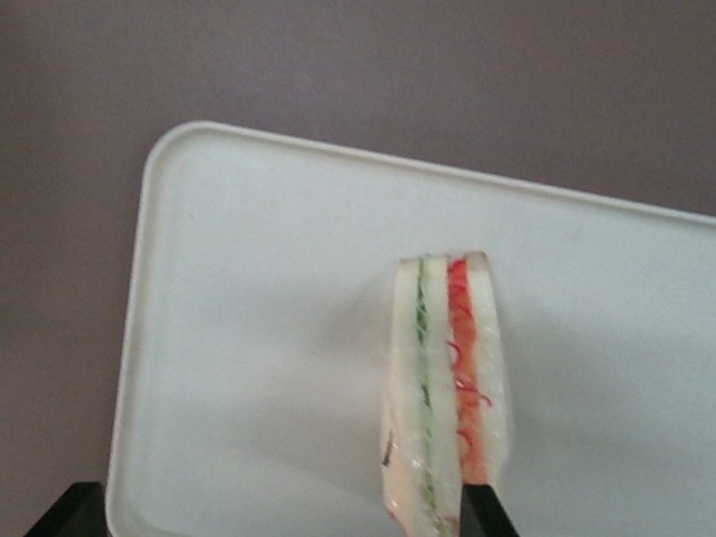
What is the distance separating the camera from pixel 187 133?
32.7 cm

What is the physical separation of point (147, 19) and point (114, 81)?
37 mm

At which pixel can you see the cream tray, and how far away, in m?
(266, 308), 0.338 m

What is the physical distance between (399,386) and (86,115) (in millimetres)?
226

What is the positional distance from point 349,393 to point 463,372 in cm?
7.0

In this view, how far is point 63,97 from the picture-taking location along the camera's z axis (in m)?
0.331

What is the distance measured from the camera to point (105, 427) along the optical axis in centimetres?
35.6

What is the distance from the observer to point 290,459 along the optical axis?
349 millimetres

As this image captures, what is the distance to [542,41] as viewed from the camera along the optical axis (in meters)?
0.312

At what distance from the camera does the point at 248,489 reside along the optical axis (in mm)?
353

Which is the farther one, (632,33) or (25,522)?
(25,522)

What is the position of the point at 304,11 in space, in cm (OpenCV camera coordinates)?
(-2.8, -13.3, 31.8)

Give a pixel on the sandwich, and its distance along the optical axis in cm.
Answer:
(444, 386), 30.6 cm

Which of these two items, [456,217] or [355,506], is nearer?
[456,217]

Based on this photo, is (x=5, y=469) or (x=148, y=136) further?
(x=5, y=469)

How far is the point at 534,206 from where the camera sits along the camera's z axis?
0.321 metres

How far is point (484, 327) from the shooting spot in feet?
1.035

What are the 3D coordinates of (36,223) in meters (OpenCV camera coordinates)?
(-0.186, -0.026, 0.341)

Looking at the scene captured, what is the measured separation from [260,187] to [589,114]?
0.572ft
